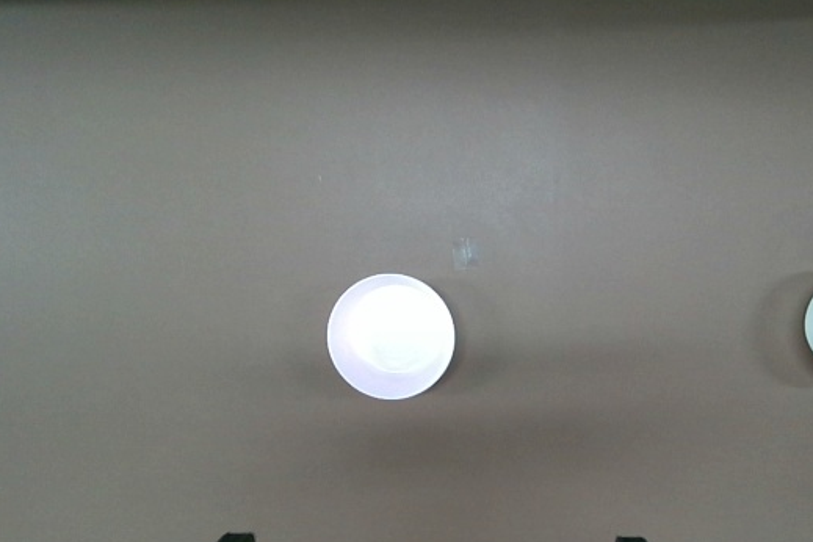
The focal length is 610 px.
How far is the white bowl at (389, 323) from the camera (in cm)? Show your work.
Actual size: about 12.1 cm
Edge pixels: (328, 336), (453, 336)
Size in pixels = 453 - 328 = 125 px
Depth = focal length * actual size / size in pixels = 610 * 12.1 / 125 = 59.0 cm
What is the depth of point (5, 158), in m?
0.593
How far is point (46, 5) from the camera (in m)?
0.579
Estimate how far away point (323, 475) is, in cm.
62.4
